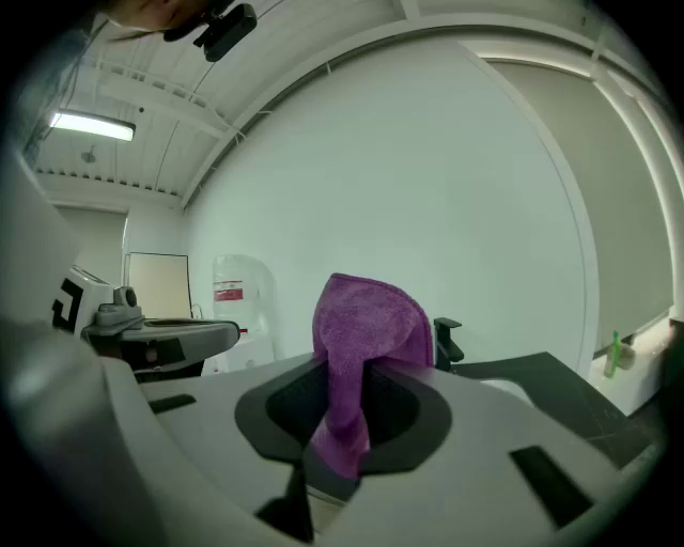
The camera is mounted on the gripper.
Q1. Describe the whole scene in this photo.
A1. A gripper with dark fingers holds a purple cloth in a bright room with a large pale wall. A big clear water bottle with a red label stands to the left, near a grey and white piece of equipment. There is a lit ceiling light at the upper left and window shades on the right.

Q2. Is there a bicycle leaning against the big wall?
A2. No, there isn't.

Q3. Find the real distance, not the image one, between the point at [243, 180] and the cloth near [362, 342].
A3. 164.8 cm

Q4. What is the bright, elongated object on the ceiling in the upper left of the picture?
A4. It is a lit ceiling light.

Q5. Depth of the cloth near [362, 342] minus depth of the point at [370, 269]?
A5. -53.9 cm

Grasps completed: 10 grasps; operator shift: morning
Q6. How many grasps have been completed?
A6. 10 grasps

